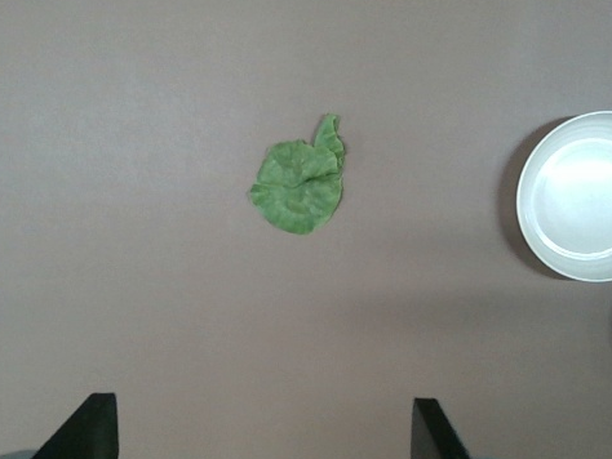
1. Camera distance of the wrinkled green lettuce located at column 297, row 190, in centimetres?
60 cm.
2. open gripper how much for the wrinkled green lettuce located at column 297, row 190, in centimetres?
10 cm.
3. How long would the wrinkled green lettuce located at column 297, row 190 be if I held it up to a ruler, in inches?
6 in.
